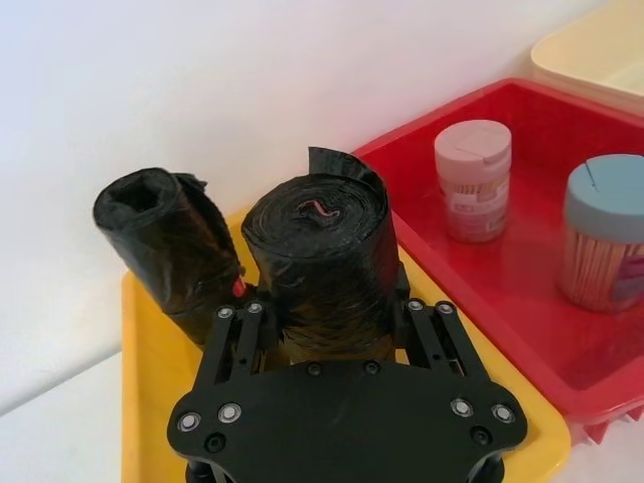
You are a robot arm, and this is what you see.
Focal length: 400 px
The blue-lidded jar @ (604, 247) is at a depth of 8.1 inches.
Comparing how far the spot at pixel (254, 341) and the spot at pixel (225, 254) are from the camera, the nearer is the spot at pixel (254, 341).
In this image, the depth of the garbage bag @ (322, 253) is roughly 5.1 inches.
The distance from the camera to the pink-lidded jar @ (472, 181) is 10.3 inches.
The Euclidean distance from the garbage bag @ (322, 253) to the blue-lidded jar @ (604, 247) measures 6.5 inches.
